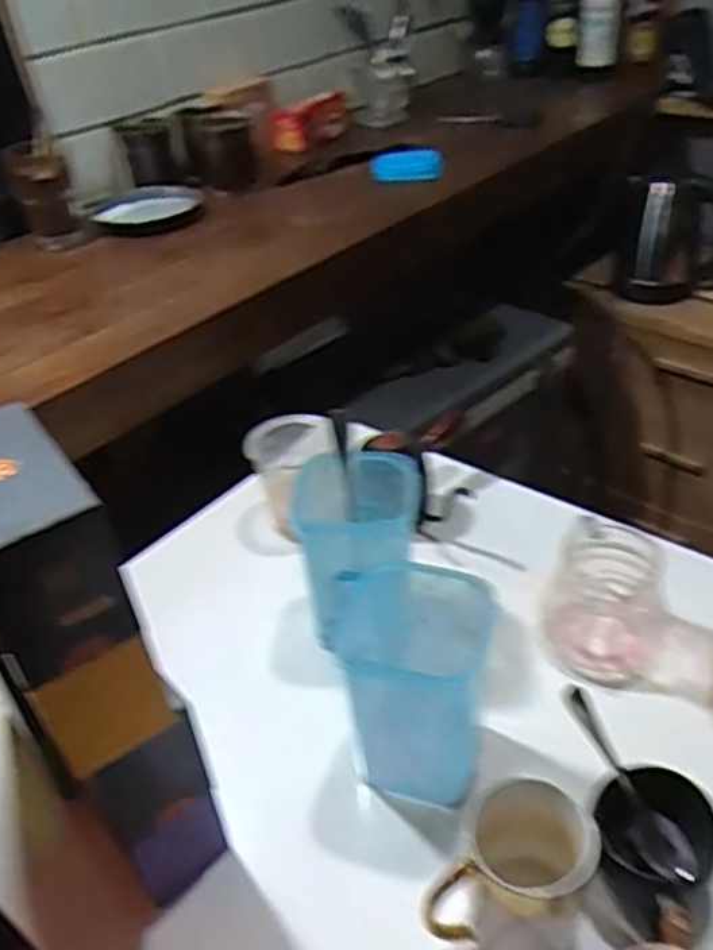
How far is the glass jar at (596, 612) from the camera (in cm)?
67.5
